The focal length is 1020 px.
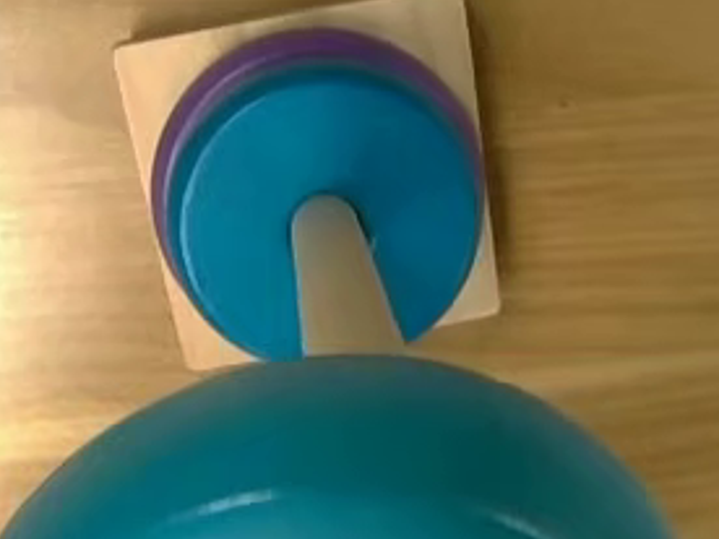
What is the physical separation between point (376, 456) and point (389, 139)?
14.7 centimetres

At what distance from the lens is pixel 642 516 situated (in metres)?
0.077

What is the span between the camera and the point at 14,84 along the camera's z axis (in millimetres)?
257

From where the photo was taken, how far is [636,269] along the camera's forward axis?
0.288 meters

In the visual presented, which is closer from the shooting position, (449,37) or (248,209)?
(248,209)

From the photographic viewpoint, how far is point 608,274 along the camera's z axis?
28.7 cm

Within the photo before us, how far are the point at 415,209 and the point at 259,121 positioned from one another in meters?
0.038

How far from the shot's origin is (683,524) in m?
0.314

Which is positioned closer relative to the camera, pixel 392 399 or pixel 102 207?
pixel 392 399

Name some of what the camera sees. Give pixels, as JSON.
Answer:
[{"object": "peg", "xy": [337, 274]}, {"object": "light blue ring", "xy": [332, 498]}]

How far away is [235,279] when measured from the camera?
214 millimetres

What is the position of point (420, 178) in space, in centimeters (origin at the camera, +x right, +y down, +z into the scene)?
(1.2, -1.9, 21.4)

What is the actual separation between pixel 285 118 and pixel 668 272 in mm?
134

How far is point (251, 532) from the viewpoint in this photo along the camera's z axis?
6.6 cm

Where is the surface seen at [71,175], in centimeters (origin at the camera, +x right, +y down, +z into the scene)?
(-7.5, -2.4, 26.6)

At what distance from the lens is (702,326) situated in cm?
29.5

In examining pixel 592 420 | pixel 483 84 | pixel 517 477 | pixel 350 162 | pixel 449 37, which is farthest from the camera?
pixel 592 420
